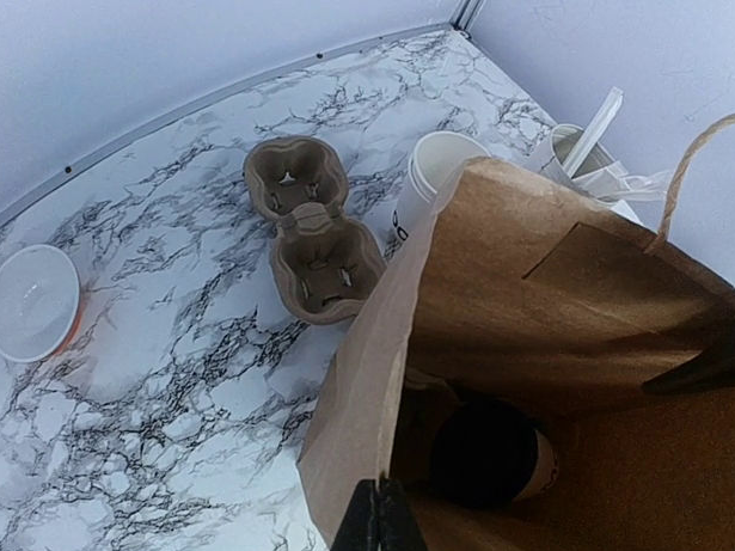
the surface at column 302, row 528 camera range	32.3 cm
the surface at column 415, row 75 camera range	58.8 cm
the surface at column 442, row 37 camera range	65.6 cm
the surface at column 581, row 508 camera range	27.5 cm
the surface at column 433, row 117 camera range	55.8 cm
